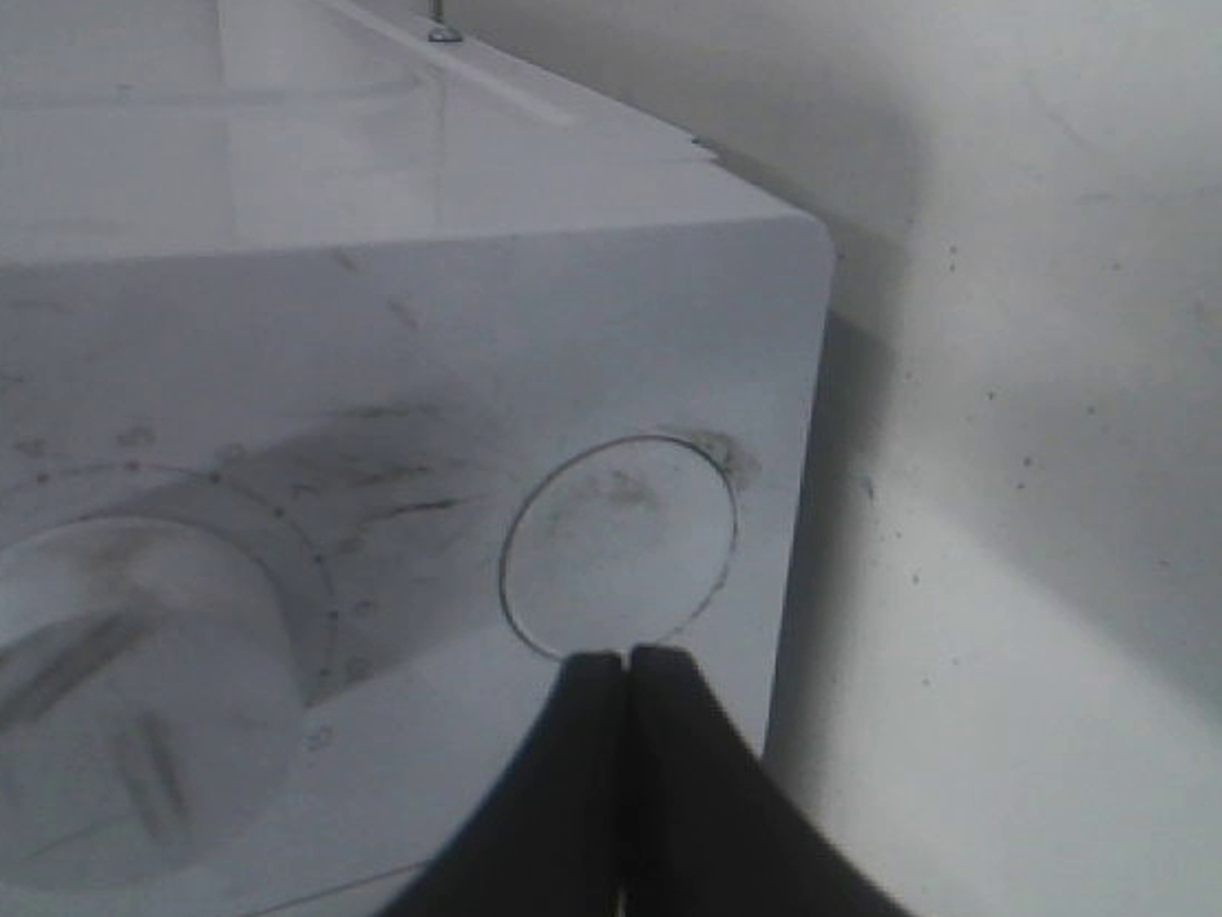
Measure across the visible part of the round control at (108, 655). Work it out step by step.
Actual size ≈ 3.9 cm
Edge pixels: (108, 520), (108, 887)
Size in the image = 887 − 520 = 367 px
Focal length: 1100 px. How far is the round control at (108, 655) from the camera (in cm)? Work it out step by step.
Depth = focal length × actual size ÷ size in the image = 1100 × 3.9 ÷ 367 = 11.7 cm
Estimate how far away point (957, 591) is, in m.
0.16
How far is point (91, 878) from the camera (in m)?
0.12
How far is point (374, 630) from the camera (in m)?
0.14
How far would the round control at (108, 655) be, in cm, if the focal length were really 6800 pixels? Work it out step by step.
Depth = focal length × actual size ÷ size in the image = 6800 × 3.9 ÷ 367 = 72.3 cm
